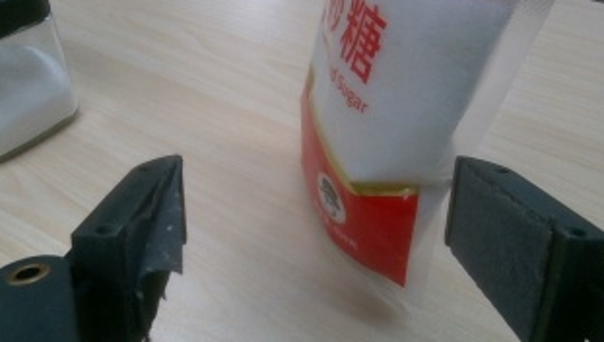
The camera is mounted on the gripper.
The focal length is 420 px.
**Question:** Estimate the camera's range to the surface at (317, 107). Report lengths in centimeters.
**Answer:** 17.0

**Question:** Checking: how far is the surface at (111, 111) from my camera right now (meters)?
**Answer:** 0.271

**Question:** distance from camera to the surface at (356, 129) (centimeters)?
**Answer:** 14.4

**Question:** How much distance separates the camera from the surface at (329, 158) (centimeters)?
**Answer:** 16.5

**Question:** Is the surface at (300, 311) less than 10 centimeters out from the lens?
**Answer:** no

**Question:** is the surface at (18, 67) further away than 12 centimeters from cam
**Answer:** yes

